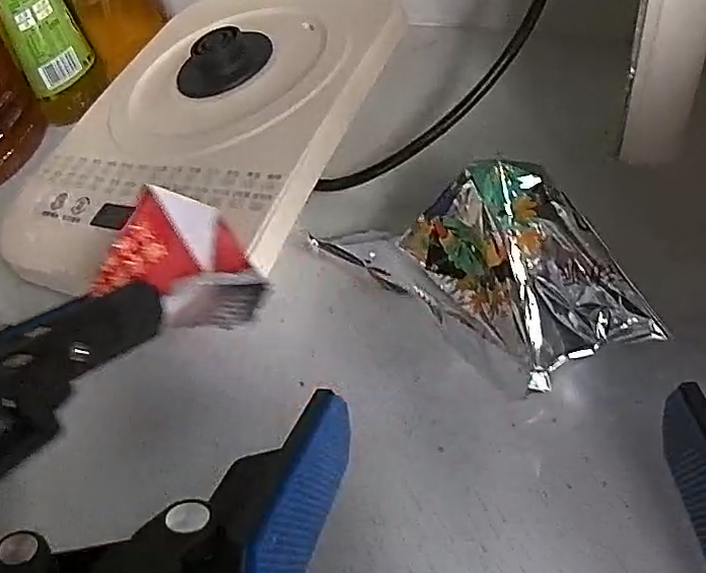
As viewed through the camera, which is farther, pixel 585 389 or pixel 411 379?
pixel 411 379

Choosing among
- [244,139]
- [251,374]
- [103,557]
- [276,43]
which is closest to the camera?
[103,557]

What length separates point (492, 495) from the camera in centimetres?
18.5

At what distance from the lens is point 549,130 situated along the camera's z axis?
10.62 inches

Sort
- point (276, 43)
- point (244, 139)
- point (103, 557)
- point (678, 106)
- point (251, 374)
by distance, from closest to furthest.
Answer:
point (103, 557)
point (678, 106)
point (251, 374)
point (244, 139)
point (276, 43)

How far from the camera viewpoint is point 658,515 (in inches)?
6.45

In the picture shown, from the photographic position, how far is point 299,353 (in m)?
0.236

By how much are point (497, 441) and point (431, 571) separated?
0.048m

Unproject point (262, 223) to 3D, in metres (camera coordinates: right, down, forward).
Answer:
(-0.036, -0.024, 0.241)

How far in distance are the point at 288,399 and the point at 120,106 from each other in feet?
0.678

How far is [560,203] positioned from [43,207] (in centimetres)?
25.2

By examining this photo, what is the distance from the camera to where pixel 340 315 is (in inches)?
9.46

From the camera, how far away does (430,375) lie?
21.6 centimetres

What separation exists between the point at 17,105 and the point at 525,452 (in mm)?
374

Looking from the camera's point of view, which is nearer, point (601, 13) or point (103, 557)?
point (103, 557)

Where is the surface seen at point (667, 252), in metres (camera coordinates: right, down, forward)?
(0.119, -0.012, 0.215)

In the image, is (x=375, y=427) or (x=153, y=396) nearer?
(x=375, y=427)

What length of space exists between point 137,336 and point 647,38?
184 mm

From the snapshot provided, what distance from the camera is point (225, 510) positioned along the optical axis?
0.089 metres

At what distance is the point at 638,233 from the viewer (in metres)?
0.223

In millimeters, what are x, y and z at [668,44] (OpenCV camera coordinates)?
(97, -77, 167)

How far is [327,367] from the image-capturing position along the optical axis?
22.9cm

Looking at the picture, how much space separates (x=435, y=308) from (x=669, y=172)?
12.7 cm
